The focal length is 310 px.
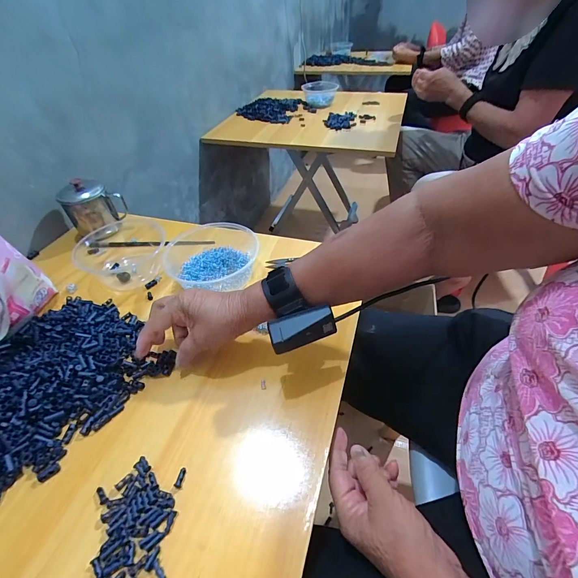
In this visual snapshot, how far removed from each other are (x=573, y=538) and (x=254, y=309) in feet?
0.919

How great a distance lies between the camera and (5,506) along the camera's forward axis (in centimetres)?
29.3

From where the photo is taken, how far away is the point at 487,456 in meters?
0.264

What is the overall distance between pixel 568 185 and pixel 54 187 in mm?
734

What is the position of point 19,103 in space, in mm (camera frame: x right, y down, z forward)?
(-433, -298, 500)

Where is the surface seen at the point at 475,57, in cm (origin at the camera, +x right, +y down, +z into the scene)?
(89.3, -111.1, 149.5)

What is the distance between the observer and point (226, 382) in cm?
37.1

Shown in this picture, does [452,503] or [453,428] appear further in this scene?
[453,428]

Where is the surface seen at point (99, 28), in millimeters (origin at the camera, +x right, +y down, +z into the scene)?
(-359, -494, 590)

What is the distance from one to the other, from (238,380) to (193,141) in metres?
0.809

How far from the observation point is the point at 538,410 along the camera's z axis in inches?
8.44

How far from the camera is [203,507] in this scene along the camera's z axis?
0.932 ft

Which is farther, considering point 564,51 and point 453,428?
point 564,51

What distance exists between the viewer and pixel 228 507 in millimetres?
284

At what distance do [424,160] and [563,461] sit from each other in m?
1.108

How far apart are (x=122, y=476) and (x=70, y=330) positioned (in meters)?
0.218

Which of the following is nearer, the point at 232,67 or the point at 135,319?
the point at 135,319

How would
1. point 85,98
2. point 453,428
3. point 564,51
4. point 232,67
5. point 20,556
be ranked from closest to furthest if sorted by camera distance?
point 20,556 < point 453,428 < point 85,98 < point 564,51 < point 232,67

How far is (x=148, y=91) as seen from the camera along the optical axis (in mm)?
723

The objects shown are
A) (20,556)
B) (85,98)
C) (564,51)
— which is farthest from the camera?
(564,51)

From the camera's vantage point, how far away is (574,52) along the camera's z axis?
66.3cm

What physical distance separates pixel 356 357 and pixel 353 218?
3.564ft

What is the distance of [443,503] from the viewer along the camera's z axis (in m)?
0.354
